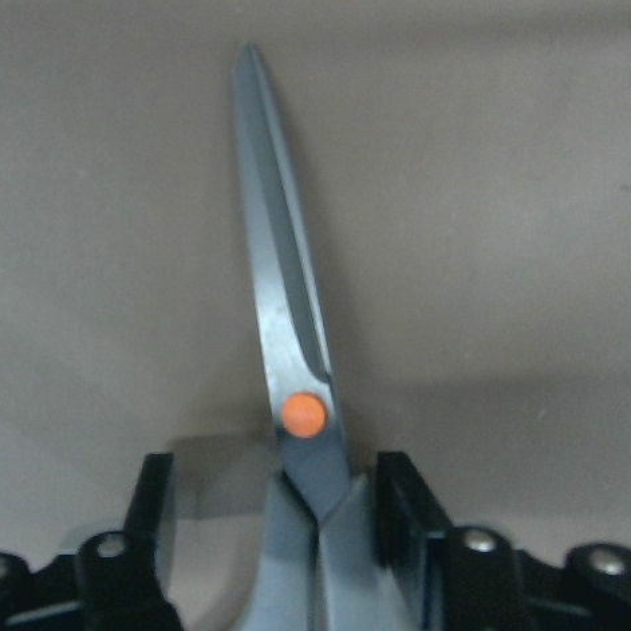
(1) fingertips to the scissors at 291,336, full move in tool frame pls
Solution: right by 2 millimeters, up by 54 millimeters, back by 16 millimeters
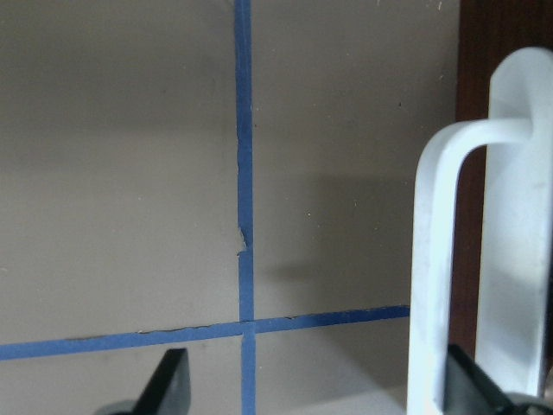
(2) fingertips to the handle at 431,260, full move in tool frame pls
Solution: right by 46 millimeters, up by 40 millimeters, back by 6 millimeters
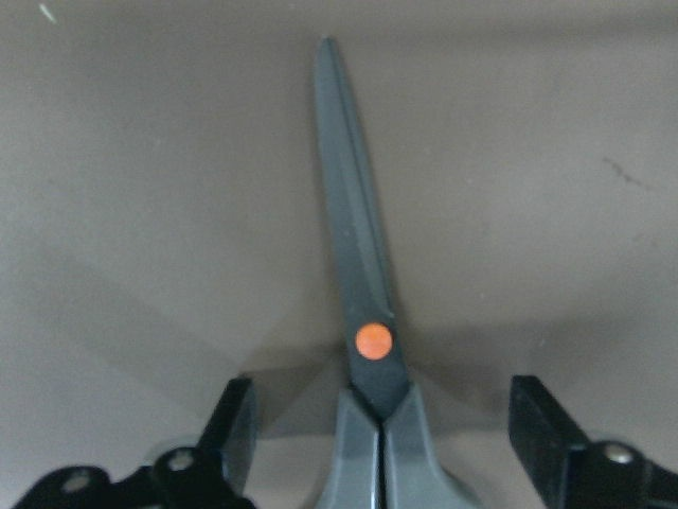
(3) fingertips to the scissors at 360,318, full move in tool frame pls
Solution: left by 7 millimeters, up by 42 millimeters, back by 16 millimeters
